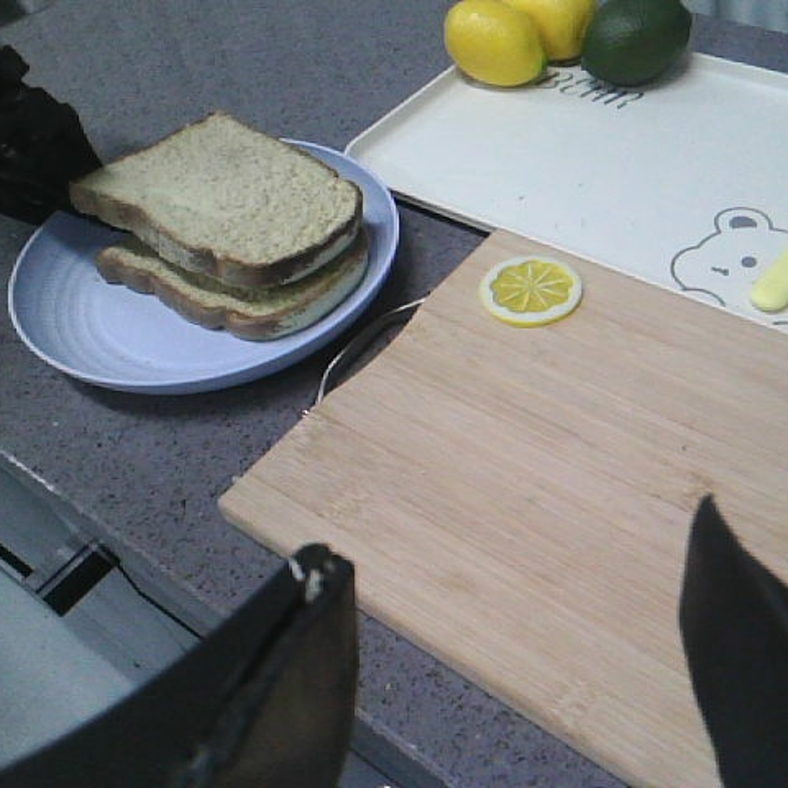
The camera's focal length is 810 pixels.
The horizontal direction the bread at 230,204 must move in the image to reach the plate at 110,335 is left.
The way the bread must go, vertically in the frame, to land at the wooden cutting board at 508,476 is down.
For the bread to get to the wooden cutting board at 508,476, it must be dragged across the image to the right.
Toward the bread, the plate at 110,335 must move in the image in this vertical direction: up.
